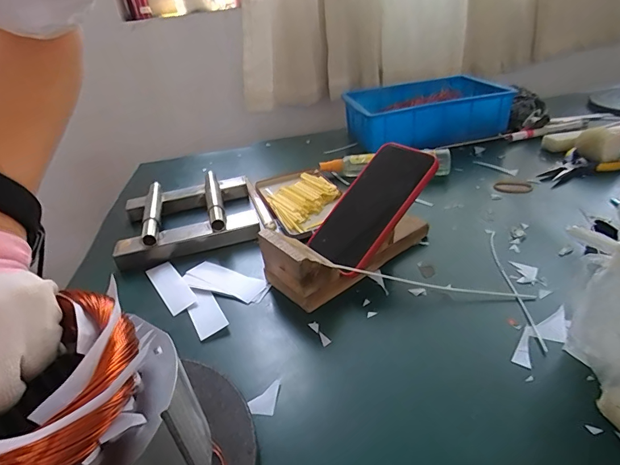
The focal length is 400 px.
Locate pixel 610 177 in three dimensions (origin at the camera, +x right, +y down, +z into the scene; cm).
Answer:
(44.3, -8.1, 60.7)

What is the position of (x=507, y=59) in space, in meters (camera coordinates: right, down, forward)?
(0.563, -0.494, 1.161)

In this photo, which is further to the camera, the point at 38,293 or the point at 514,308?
the point at 514,308

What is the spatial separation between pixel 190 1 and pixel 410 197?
94.5 cm

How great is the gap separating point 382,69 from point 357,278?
0.83m

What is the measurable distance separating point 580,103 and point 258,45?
712mm

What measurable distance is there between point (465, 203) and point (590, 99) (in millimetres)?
537

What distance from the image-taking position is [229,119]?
1.13 m

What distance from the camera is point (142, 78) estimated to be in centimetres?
110.4

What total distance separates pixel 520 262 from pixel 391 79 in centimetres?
76.3

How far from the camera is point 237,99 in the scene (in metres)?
1.11

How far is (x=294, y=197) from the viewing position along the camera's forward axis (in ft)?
2.04

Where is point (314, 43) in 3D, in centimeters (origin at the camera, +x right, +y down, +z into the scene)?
(1.0, -49.7, 104.4)

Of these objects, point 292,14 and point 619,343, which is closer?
point 619,343

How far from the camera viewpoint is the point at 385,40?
1.05 meters

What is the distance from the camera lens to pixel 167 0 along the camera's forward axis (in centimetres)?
106.1

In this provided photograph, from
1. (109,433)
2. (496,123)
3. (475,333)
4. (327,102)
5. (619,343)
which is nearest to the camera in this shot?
(109,433)

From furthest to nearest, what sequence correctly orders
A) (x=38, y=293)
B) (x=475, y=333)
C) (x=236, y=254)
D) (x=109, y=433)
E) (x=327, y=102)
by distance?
(x=327, y=102) > (x=236, y=254) > (x=475, y=333) > (x=38, y=293) > (x=109, y=433)

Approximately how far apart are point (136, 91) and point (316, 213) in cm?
80.7

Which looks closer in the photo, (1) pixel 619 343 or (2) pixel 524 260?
(1) pixel 619 343

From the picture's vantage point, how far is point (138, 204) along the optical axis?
621 millimetres

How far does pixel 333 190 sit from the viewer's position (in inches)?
24.58

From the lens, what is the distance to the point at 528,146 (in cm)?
73.4
